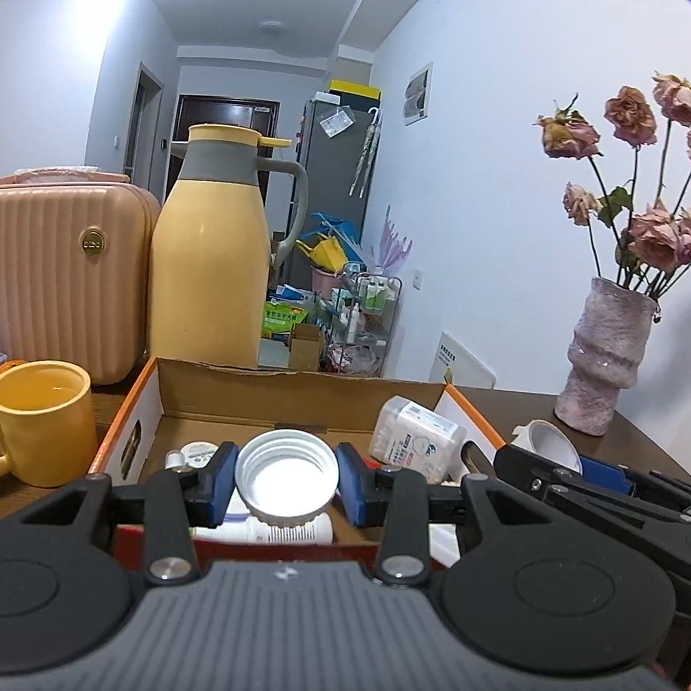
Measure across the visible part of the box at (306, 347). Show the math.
Physical size: about 18.3 cm
Endpoints: (289, 346), (322, 348)
Size in pixels = sqrt((322 - 289)^2 + (348 - 346)^2) = 33 px
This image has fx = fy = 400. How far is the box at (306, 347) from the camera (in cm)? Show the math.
Depth = focal length * physical size / size in pixels = 400 * 18.3 / 33 = 221.8 cm
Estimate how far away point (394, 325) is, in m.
2.062
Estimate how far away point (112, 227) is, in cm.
36.2
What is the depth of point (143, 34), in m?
2.334
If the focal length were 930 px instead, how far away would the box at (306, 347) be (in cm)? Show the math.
Depth = focal length * physical size / size in pixels = 930 * 18.3 / 33 = 515.7 cm
